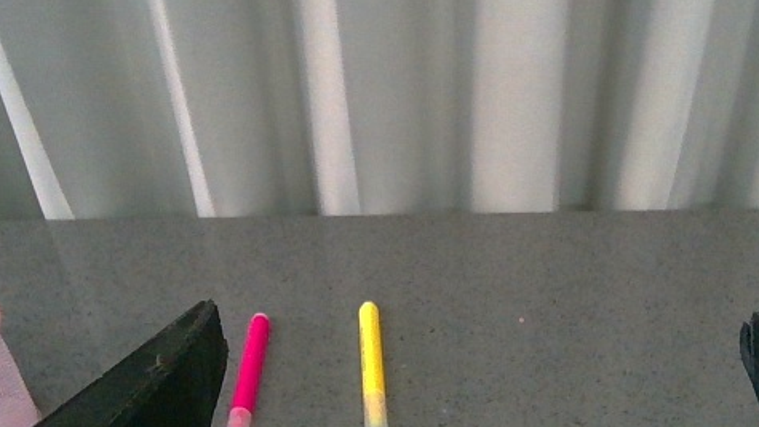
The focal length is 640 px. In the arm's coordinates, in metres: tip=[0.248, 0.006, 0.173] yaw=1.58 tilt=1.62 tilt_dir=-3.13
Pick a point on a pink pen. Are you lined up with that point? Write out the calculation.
Pink pen: pixel (242, 408)
Where the gripper would land, going straight down: below the image
Error right in the image ≈ -0.138 m
Error up in the image ≈ 0.233 m
Image right, in the arm's axes = (cos(yaw), sin(yaw)) = (cos(1.58), sin(1.58)) = (-0.009, 1.000)
Image up, in the arm's axes = (-sin(yaw), cos(yaw)) = (-1.000, -0.009)
Move = error right * image right + error up * image up = -0.138 * (-0.009, 1.000) + 0.233 * (-1.000, -0.009) = (-0.232, -0.140) m
Goal = tip + move = (0.248, 0.006) + (-0.232, -0.140) = (0.016, -0.134) m
Length of the move = sqrt((-0.232)^2 + (-0.140)^2) = 0.271 m
Lined up (within 0.02 m)? 0.271 >= 0.02, so no
